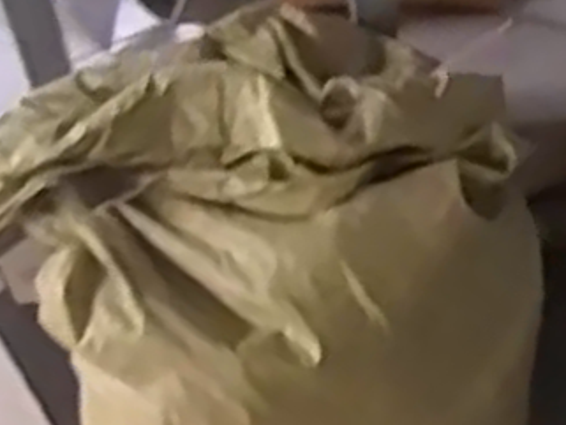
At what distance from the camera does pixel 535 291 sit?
142.9cm

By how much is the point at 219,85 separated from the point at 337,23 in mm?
306

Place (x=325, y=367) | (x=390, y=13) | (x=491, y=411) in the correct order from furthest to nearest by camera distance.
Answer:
1. (x=390, y=13)
2. (x=491, y=411)
3. (x=325, y=367)

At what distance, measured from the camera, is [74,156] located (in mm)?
1329

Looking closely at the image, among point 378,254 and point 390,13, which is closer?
point 378,254

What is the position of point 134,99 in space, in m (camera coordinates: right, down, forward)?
(-0.158, -0.120, 1.333)

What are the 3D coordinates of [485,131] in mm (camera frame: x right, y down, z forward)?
(234, -94, 1384)

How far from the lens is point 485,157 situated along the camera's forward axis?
1385 millimetres

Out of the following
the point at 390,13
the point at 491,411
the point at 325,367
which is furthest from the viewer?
the point at 390,13

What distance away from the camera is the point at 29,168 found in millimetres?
1320

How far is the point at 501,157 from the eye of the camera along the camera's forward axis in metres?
1.389

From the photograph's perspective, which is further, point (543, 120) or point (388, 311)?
point (543, 120)

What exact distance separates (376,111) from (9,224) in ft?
1.410

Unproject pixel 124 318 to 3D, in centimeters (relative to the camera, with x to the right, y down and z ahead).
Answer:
(-16.8, 11.3, 129.2)

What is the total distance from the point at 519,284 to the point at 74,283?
50.6 cm

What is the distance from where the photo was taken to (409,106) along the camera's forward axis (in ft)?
4.487

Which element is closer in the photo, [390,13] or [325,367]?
[325,367]

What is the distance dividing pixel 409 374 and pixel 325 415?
4.13 inches

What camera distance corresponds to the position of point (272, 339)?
50.21 inches

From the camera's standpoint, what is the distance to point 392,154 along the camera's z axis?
4.348 feet

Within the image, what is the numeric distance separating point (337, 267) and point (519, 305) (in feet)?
0.846

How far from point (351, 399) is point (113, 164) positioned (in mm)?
369

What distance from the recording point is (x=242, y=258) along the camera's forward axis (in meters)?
1.296
